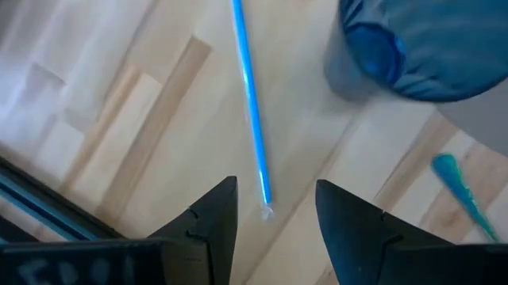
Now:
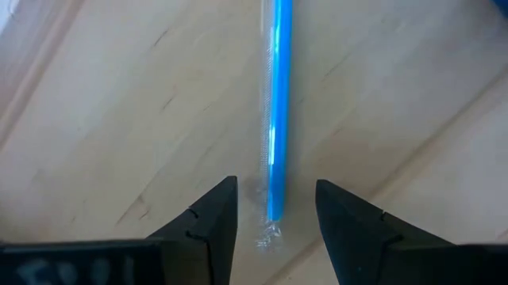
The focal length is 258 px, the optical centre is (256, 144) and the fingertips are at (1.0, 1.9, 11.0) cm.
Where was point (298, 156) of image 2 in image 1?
[275, 164]
